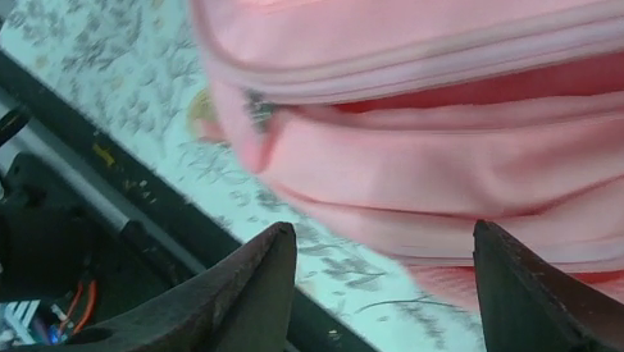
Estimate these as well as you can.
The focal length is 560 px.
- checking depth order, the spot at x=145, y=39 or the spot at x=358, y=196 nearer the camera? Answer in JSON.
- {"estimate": "spot at x=358, y=196"}
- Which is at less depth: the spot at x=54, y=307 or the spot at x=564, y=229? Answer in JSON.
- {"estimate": "spot at x=564, y=229"}
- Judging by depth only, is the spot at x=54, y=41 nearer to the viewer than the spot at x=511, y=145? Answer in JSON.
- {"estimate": false}
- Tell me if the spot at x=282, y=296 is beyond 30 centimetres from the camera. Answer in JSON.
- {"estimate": false}
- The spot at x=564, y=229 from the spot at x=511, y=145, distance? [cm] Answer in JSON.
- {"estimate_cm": 3}
